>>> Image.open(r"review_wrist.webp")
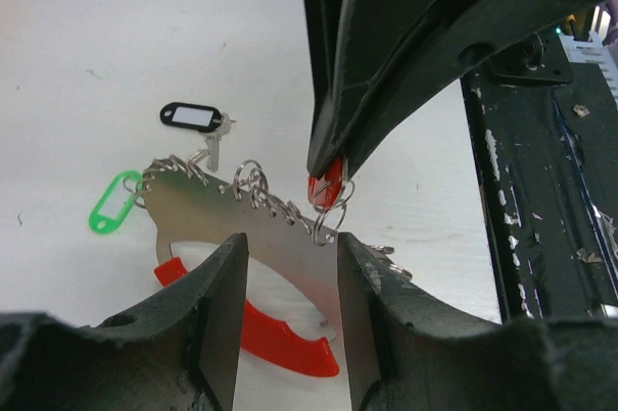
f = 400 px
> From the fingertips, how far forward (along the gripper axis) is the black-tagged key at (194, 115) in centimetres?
15.6
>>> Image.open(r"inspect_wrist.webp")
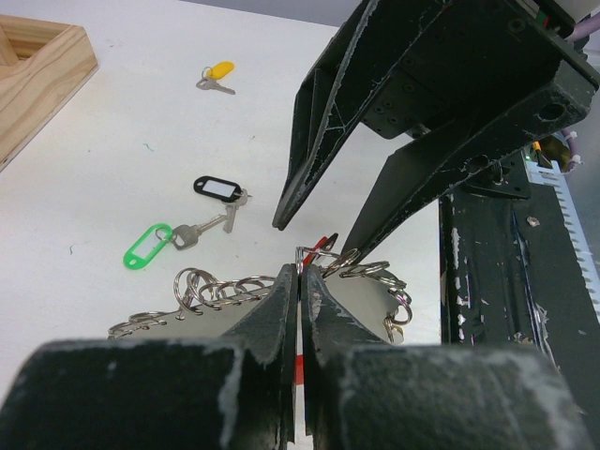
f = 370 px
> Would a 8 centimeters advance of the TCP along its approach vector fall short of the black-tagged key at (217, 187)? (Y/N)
Y
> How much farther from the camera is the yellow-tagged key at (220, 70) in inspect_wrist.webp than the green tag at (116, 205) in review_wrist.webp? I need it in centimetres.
22.4
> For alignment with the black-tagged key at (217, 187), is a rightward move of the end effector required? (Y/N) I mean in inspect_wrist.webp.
N
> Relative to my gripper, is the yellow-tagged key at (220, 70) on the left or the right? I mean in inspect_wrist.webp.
left
